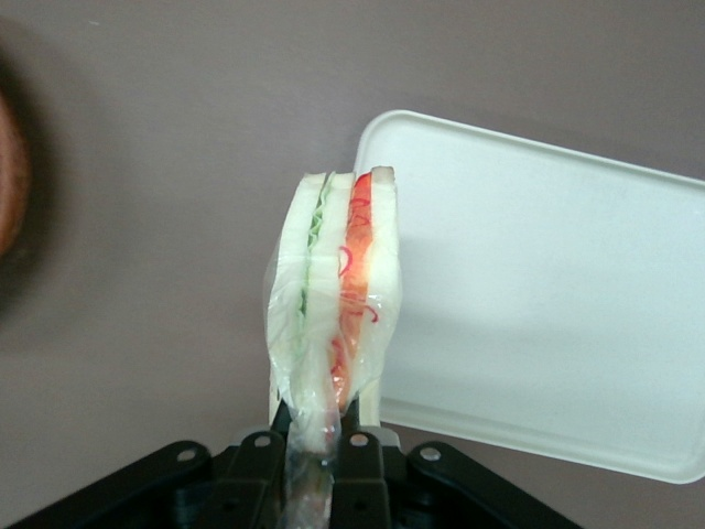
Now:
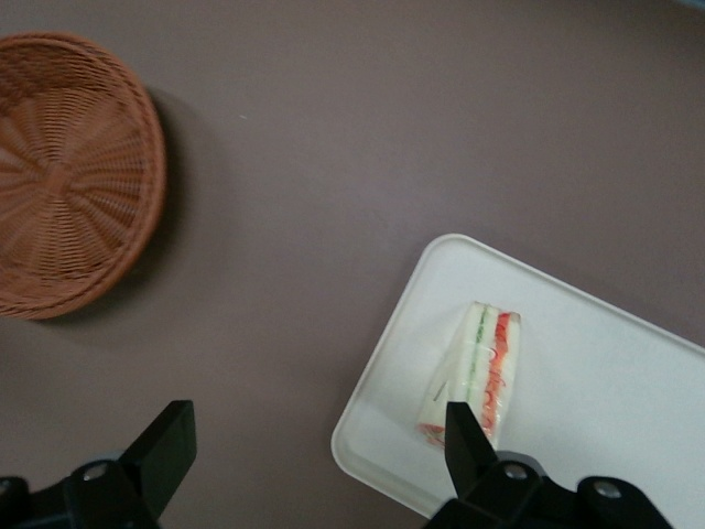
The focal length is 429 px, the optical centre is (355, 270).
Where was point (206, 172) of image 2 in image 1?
[70, 107]
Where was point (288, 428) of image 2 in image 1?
[259, 381]
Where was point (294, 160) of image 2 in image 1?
[177, 66]
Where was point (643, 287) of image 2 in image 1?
[611, 123]
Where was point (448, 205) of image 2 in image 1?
[377, 79]
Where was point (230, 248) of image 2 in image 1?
[131, 195]
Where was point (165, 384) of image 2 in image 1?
[104, 372]
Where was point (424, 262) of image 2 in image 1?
[364, 155]
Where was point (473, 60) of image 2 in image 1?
out of view
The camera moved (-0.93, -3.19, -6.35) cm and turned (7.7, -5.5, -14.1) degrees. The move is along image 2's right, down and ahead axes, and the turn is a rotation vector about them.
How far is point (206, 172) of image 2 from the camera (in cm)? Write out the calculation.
Same point in image 1: (70, 107)
Lens distortion: small
With the camera's turn undone = (70, 107) rotated by (-7.7, 5.5, 14.1) degrees = (173, 123)
Disparity in y = 123 - 172 = -49 px
Pixels from centre = 123 - 270 = -147 px
Depth = (focal length * move down - pixels from centre * move ahead) / disparity = (429 * (-3.19) - (-147) * (-6.35)) / (-49) = (-1368.51 - 933.45) / (-49) = -2301.96 / (-49) = 47.0 cm
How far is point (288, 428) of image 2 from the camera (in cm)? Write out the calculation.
Same point in image 1: (259, 381)
Lens distortion: small
With the camera's turn undone = (259, 381) rotated by (-7.7, 5.5, 14.1) degrees = (266, 419)
Disparity in x = 266 - 288 = -22 px
Pixels from centre = 266 - 355 = -89 px
Depth = (focal length * move right - pixels from centre * move ahead) / disparity = (429 * (-0.93) - (-89) * (-6.35)) / (-22) = (-398.97 - 565.15) / (-22) = -964.12 / (-22) = 43.8 cm
